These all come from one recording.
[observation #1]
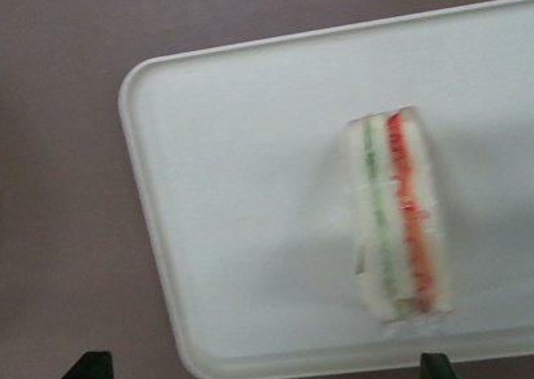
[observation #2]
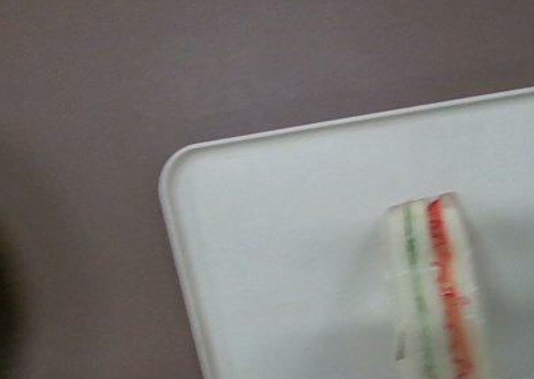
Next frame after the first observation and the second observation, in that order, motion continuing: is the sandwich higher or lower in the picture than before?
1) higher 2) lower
2

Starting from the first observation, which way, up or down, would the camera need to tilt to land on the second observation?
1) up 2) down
1

